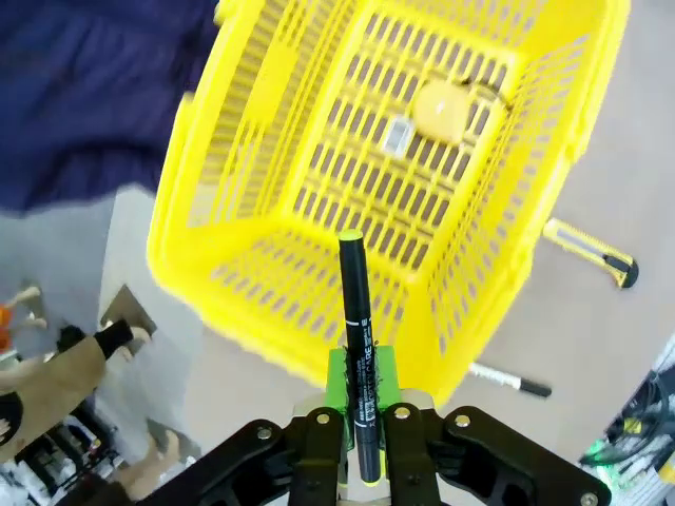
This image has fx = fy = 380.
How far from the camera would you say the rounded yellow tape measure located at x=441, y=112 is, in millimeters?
~353 millimeters
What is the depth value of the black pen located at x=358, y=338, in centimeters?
~13.5 centimeters
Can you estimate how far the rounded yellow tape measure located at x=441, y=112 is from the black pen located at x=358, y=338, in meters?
~0.295 meters
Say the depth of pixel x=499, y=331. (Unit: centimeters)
~42.0 centimeters
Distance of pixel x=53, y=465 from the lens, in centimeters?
~164.5 centimeters
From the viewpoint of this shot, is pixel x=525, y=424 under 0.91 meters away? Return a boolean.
true
